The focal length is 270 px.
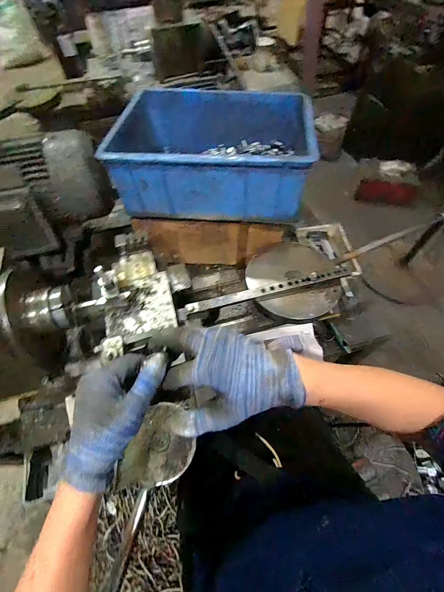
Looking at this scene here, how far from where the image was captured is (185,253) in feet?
2.288

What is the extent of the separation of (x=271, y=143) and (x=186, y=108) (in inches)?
8.89

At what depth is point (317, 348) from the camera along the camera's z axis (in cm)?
61.8

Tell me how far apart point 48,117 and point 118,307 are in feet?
3.497

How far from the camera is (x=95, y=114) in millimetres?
994

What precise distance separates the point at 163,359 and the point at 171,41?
124.7 centimetres

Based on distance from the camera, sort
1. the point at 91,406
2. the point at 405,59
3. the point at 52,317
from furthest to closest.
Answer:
the point at 405,59
the point at 52,317
the point at 91,406

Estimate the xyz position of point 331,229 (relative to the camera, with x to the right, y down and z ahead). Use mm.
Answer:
(309, -187, 773)

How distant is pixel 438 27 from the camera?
4.899 ft

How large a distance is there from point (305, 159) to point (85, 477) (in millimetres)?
524

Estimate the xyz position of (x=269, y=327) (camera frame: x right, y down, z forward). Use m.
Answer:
(0.095, 0.063, 0.553)

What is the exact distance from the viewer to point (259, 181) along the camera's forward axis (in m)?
0.519

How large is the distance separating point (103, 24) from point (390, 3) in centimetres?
194.4

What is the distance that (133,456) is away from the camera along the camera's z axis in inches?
14.89

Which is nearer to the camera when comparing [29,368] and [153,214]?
[29,368]

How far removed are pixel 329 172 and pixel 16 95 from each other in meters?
2.077

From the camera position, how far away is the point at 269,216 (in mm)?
582

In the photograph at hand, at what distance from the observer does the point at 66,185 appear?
611 mm

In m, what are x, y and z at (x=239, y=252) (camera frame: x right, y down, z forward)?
(0.043, -0.109, 0.687)

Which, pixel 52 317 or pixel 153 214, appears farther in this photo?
pixel 153 214

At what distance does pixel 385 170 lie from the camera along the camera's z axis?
185.4 cm

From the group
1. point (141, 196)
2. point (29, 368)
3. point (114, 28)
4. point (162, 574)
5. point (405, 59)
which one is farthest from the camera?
point (114, 28)

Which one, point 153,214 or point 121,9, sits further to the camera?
point 121,9
